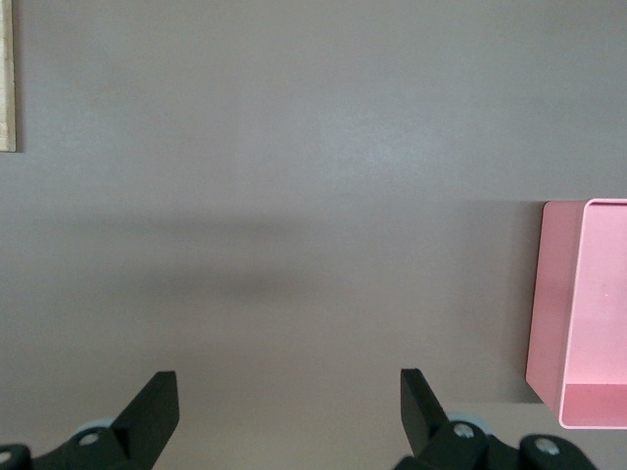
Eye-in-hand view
The point at x=108, y=419 — depth? I need it in cm. Number only. -> 62.5
From this vantage point, how far off is the point at x=609, y=91? I need it in cm. Number only. -> 55.6
Along the viewing direction, how far away is the point at x=445, y=234? I need it in cm. Number only. -> 58.5
